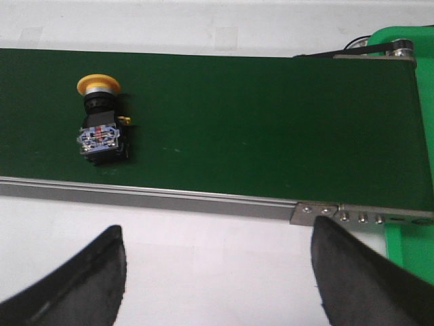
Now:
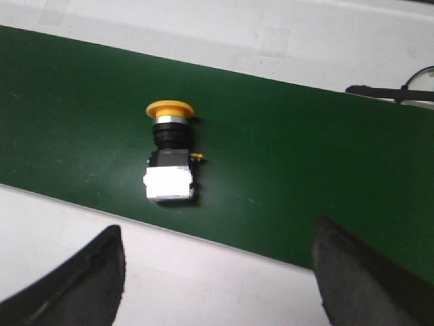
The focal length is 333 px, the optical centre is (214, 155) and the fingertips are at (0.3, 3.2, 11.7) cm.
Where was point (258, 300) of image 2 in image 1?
[240, 253]
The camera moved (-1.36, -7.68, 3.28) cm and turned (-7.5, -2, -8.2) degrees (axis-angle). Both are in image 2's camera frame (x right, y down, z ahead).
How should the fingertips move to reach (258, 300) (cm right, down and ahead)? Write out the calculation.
Same point in image 1: (240, 253)
Lens distortion: small
Corrected for the turn = (240, 253) rotated by (7.5, 2, 8.2) degrees = (240, 211)
Shift in y = 211 − 300 = -89 px
Pixels from centre = 211 − 155 = 56 px
Depth = (focal length × move down − pixels from centre × move ahead) ÷ shift = (333 × (-7.68) − 56 × 3.28) ÷ (-89) = (-2557.44 − 183.68) ÷ (-89) = -2741.12 ÷ (-89) = 30.8 cm
Right of the camera = (x − centre x) × depth ÷ focal length = (258 − 214) × 30.8 ÷ 333 = 4.1 cm
Down from the camera = (y − centre y) × depth ÷ focal length = (300 − 155) × 30.8 ÷ 333 = 13.4 cm
From the fingertips = (right, down, depth) − fingertips = (4.1, 13.4, 30.8) − (0.3, 3.2, 11.7) = (3.8, 10.2, 19.1) cm
If I closed now, would that point be between the fingertips? no
